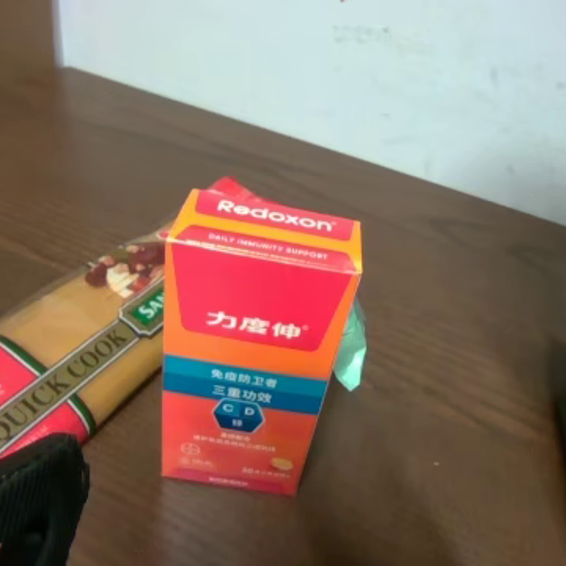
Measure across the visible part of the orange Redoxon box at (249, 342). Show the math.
Actual size ≈ 6.6 cm
Endpoints: (165, 330), (335, 356)
Apparent size = √((335 − 165)² + (356 − 330)²) = 172 px
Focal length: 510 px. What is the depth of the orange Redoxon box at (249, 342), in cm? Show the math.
Distance = focal length × actual size ÷ apparent size = 510 × 6.6 ÷ 172 = 19.6 cm
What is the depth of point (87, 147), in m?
0.51
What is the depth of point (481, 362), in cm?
37.4
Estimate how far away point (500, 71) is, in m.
0.53
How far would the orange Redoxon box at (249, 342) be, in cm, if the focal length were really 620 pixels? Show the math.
Distance = focal length × actual size ÷ apparent size = 620 × 6.6 ÷ 172 = 23.8 cm
